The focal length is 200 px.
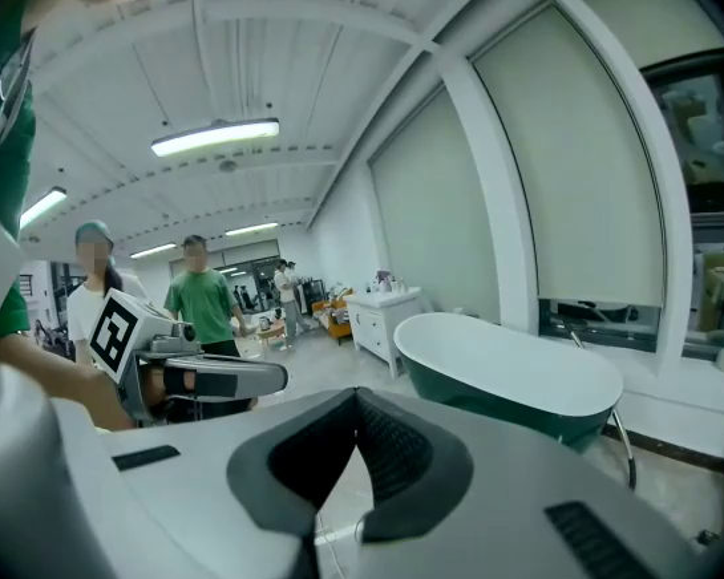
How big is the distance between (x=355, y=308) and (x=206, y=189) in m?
3.066

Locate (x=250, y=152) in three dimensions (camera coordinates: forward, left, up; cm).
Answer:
(209.0, 143.4, 178.1)

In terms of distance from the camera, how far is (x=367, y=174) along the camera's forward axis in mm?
2540

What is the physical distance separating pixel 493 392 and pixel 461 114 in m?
1.693

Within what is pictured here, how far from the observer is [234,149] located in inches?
75.77

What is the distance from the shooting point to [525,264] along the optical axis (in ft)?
3.359

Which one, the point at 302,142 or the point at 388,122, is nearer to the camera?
the point at 388,122

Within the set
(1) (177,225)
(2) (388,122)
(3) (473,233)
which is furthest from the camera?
(1) (177,225)

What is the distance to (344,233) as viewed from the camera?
11.530 ft

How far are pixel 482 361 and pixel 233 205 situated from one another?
4679 mm

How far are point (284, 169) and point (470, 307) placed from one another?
10.629 feet

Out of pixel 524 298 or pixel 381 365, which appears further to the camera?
pixel 381 365

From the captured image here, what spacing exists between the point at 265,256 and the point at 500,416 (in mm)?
5285

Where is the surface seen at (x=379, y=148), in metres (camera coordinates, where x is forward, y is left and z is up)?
(2.232, -0.223, 1.794)

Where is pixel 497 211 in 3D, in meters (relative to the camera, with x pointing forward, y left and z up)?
(1.097, -0.866, 0.497)

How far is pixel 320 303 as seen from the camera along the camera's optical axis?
176.14 inches

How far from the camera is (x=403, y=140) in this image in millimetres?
1860

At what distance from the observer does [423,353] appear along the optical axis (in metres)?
1.347

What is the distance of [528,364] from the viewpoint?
898 mm

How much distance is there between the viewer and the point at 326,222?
439.2 cm

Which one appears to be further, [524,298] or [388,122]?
[388,122]

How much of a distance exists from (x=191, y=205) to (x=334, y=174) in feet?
8.765

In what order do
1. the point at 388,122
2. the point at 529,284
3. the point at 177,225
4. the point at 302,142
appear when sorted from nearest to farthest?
the point at 529,284
the point at 388,122
the point at 302,142
the point at 177,225
